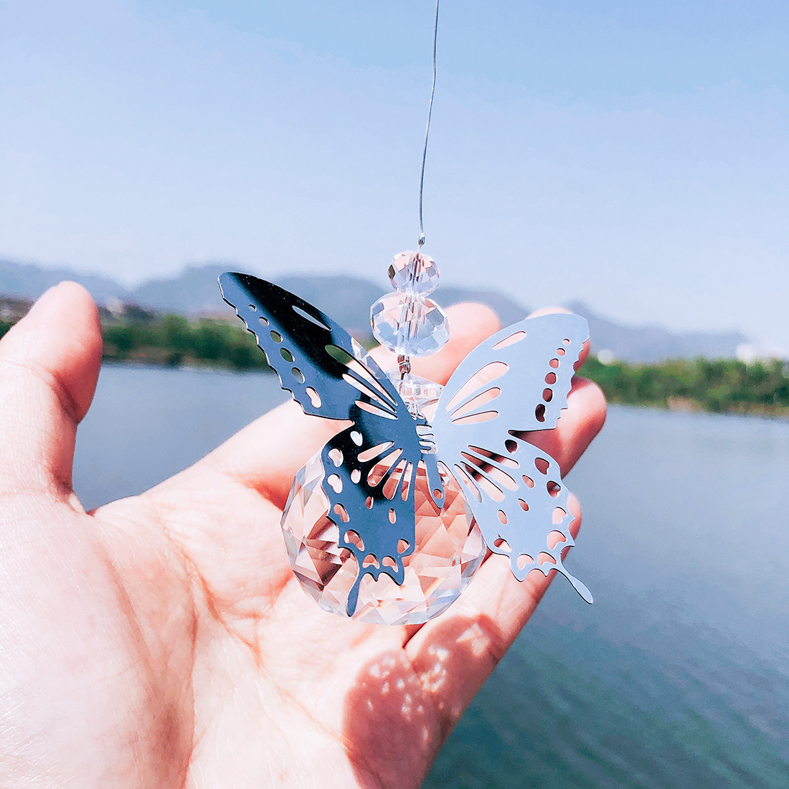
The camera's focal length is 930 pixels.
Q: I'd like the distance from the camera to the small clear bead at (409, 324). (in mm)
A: The depth is 190 mm.
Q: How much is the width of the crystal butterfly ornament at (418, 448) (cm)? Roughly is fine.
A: Probably around 7 cm.
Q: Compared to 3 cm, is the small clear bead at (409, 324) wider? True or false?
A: False
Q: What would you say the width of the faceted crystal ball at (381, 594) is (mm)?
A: The faceted crystal ball at (381, 594): about 36 mm.
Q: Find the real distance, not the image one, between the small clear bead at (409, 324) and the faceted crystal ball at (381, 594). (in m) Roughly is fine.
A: Straight line: 0.06 m.
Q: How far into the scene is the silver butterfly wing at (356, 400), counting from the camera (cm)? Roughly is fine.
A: The depth is 16 cm.
